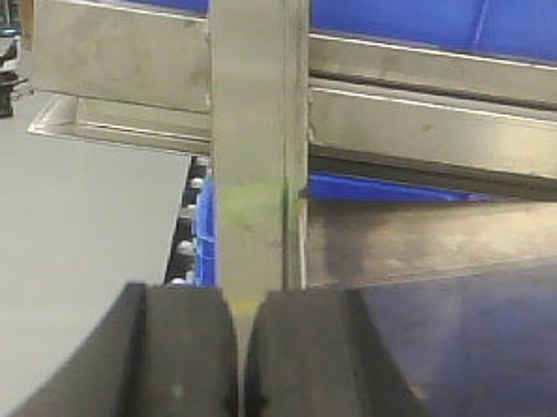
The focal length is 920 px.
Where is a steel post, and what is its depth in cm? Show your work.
Position in the image: (257, 6)
Edge pixels: (210, 45), (306, 45)
Size in pixels = 306 - 210 = 96 px
True size: about 6.2 cm
Distance from the camera = focal length * true size / size in pixels = 920 * 6.2 / 96 = 59.4 cm
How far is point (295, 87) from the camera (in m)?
0.596
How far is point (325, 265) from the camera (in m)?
0.517
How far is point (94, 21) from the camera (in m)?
0.644
